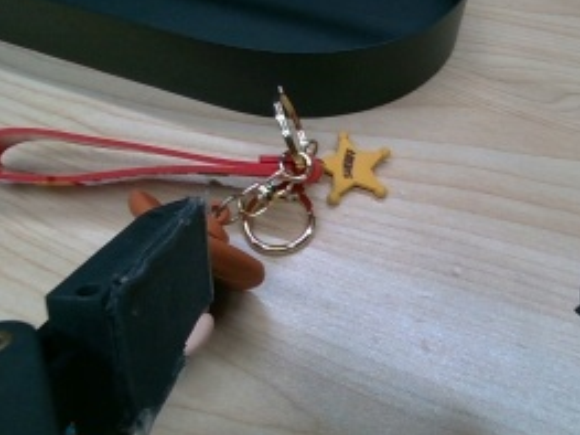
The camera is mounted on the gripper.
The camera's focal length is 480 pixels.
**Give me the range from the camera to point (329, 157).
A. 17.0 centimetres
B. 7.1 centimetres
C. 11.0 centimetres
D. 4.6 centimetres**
A.

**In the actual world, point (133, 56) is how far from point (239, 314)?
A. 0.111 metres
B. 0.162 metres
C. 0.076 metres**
A.

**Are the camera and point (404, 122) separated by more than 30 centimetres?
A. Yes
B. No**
B.

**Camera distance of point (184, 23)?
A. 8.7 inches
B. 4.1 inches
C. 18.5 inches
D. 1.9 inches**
A.

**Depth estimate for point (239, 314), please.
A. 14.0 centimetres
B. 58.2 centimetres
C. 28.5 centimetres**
A.

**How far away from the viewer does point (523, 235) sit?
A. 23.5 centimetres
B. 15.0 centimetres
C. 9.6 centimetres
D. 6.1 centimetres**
B.

